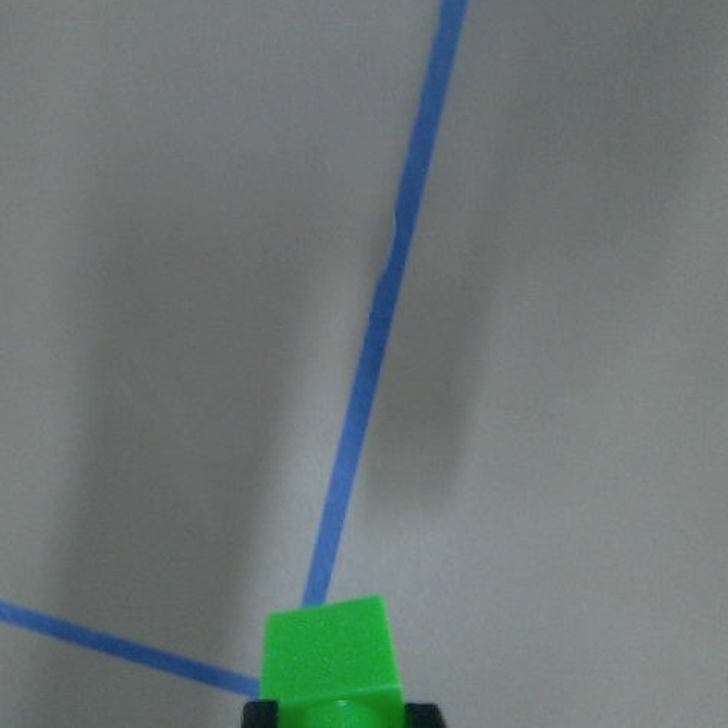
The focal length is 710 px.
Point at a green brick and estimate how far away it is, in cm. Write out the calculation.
Pixel: (328, 655)
Edge pixels: (261, 684), (396, 660)
Span in pixels = √((396 - 261)² + (684 - 660)²) = 137 px
True span ≈ 3.0 cm
Depth = focal length × true span / span in pixels = 710 × 3.0 / 137 = 15.5 cm
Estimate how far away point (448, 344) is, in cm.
28.5
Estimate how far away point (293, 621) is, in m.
0.175
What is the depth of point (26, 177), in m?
0.301
